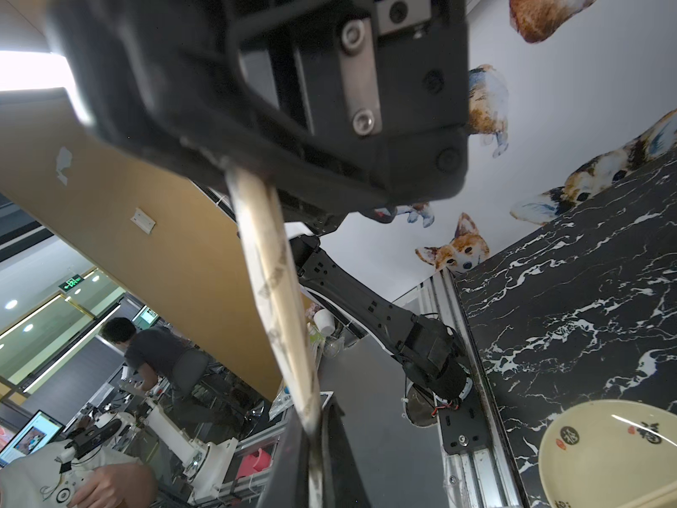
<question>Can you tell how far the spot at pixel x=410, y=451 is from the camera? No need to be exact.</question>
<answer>approx. 0.49 m</answer>
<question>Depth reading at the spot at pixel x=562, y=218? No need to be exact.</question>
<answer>approx. 0.59 m</answer>
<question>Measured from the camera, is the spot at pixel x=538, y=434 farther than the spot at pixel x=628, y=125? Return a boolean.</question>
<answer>false</answer>
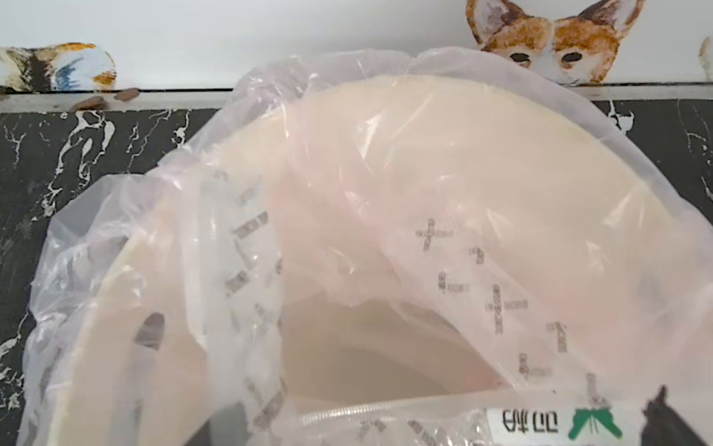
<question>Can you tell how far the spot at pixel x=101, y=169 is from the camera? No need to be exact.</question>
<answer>approx. 0.49 m</answer>
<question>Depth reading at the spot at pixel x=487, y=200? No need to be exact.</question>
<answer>approx. 0.19 m</answer>
